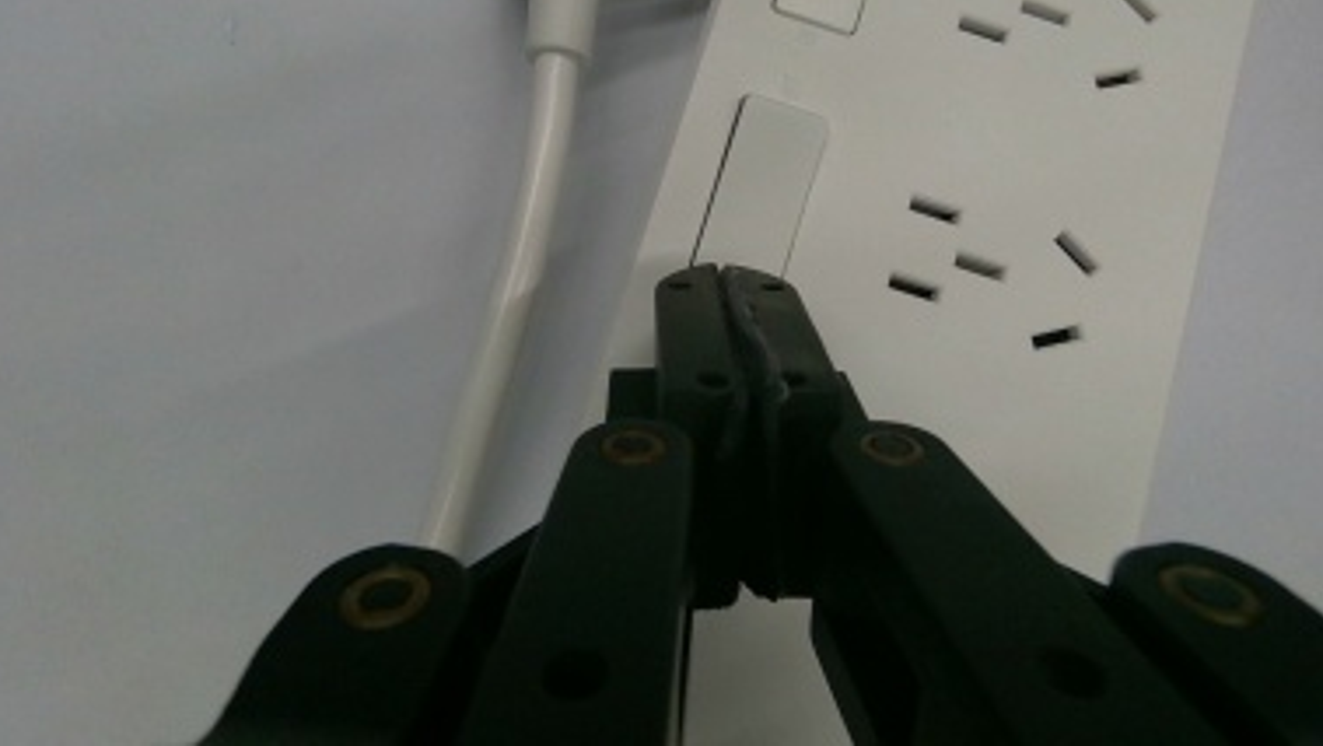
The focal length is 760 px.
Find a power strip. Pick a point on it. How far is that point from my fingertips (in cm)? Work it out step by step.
Where the fingertips would meet: pixel (736, 339), depth ≈ 11.2 cm
Power strip: pixel (950, 141), depth ≈ 11.8 cm
Forward = object depth - fingertip depth = 11.8 - 11.2 = 0.6 cm
Right of the fingertips ≈ 3.4 cm
Down from the fingertips ≈ -3.1 cm
Straight-line distance = √(forward² + right² + down²) = √(0.6² + 3.4² + (-3.1)²) = 4.6 cm
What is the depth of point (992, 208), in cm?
11.7
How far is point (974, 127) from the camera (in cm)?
11.9
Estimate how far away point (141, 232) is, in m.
0.13
